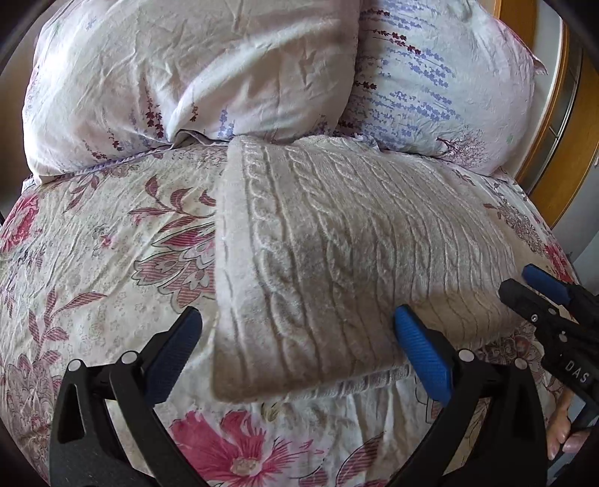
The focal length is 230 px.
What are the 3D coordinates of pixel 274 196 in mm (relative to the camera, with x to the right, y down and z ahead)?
(-13, -25, 120)

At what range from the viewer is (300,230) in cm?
10.3

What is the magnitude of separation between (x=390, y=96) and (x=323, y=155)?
187 millimetres

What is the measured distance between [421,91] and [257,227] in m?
0.298

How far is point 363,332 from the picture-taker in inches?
3.77

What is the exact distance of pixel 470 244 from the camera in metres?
0.133

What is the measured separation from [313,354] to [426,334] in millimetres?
47

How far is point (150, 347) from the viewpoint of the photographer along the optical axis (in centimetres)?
6.8

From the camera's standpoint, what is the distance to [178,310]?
0.402ft

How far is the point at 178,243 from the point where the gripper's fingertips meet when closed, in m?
0.102

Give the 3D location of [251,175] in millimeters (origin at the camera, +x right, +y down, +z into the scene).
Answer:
(-29, -42, 134)

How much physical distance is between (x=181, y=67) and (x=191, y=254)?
186 millimetres

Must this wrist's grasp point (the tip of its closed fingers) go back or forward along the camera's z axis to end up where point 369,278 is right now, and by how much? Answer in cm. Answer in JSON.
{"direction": "back", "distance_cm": 2.4}

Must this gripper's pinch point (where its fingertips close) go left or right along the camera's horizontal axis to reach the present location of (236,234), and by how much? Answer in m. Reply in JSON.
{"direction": "left", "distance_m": 0.030}

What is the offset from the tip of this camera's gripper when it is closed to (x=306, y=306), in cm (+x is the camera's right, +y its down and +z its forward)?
(0.4, -1.0, -3.9)

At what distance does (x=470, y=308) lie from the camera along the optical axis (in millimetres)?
111

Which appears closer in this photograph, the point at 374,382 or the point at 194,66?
the point at 374,382

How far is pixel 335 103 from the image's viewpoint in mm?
230

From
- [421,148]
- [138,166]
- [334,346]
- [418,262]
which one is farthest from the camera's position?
[421,148]

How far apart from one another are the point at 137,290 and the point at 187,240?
0.056 metres

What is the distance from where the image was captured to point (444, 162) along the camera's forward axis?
1.100 feet

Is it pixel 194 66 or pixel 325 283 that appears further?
pixel 194 66

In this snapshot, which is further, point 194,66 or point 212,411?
point 194,66

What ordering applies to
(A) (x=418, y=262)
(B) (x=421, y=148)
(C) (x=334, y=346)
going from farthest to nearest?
(B) (x=421, y=148), (A) (x=418, y=262), (C) (x=334, y=346)

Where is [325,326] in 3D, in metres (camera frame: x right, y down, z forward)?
(0.011, 0.034, 0.090)

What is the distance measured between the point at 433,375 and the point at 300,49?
0.900 ft

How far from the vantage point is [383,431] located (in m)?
0.090
